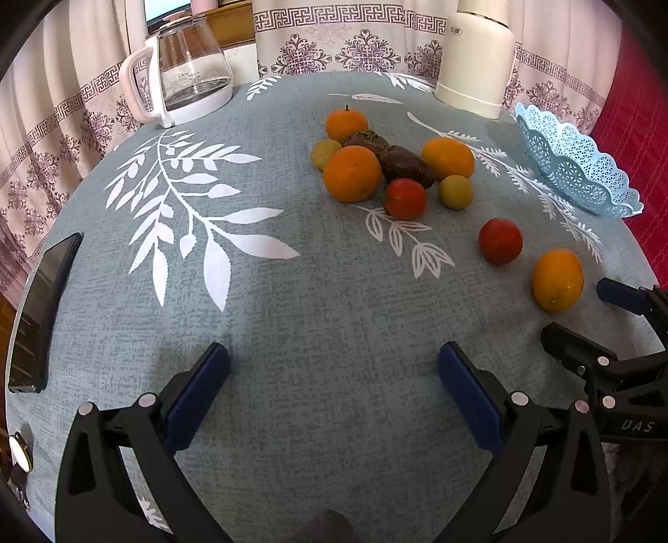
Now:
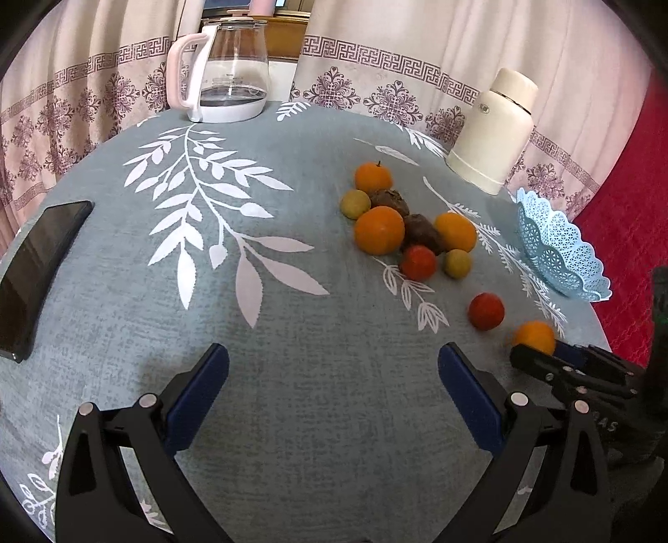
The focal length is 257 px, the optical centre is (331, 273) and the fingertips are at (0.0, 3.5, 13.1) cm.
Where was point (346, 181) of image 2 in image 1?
[319, 137]
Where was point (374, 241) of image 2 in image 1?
[345, 186]
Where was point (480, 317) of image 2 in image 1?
[493, 250]
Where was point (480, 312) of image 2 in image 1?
[492, 244]
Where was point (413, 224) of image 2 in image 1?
[391, 158]
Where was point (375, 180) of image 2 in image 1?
[346, 125]
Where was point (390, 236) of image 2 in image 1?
[362, 176]
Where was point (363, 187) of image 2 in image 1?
[335, 136]
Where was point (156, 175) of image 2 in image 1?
[133, 188]
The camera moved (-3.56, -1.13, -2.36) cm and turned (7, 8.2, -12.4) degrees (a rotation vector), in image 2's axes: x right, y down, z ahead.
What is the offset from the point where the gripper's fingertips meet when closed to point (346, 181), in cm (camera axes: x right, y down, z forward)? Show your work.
Same point in image 1: (319, 137)
Lens distortion: noticeable, but triangulation still works here
Without the rotation = (319, 137) rotated by (-7, -8.2, 12.4) degrees = (309, 170)
Disparity in x = 309 − 346 = -37 px
Pixels from centre = 309 − 331 = -22 px
Depth = (focal length × move right − pixels from centre × move ahead) / disparity = (257 × (-3.56) − (-22) × (-2.36)) / (-37) = (-914.92 − 51.92) / (-37) = -966.84 / (-37) = 26.1 cm
Right of the camera ≈ 1.6 cm
Down from the camera ≈ -9.7 cm
From the fingertips = (right, down, depth) − fingertips = (1.6, -9.7, 26.1) − (0.0, 3.5, 13.1) = (1.6, -13.2, 13.0) cm
If I closed now, would that point be between the fingertips? no
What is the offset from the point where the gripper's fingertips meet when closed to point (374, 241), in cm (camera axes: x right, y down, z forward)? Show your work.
Same point in image 1: (345, 186)
Lens distortion: small
Without the rotation = (345, 186) rotated by (-7, -8.2, 12.4) degrees = (323, 221)
Disparity in x = 323 − 374 = -51 px
Pixels from centre = 323 − 331 = -8 px
Depth = (focal length × move right − pixels from centre × move ahead) / disparity = (257 × (-3.56) − (-8) × (-2.36)) / (-51) = (-914.92 − 18.88) / (-51) = -933.8 / (-51) = 18.3 cm
Right of the camera = (x − centre x) × depth / focal length = (374 − 331) × 18.3 / 257 = 3.1 cm
Down from the camera = (y − centre y) × depth / focal length = (241 − 273) × 18.3 / 257 = -2.3 cm
From the fingertips = (right, down, depth) − fingertips = (3.1, -2.3, 18.3) − (0.0, 3.5, 13.1) = (3.1, -5.8, 5.2) cm
If I closed now, would that point be between the fingertips? no
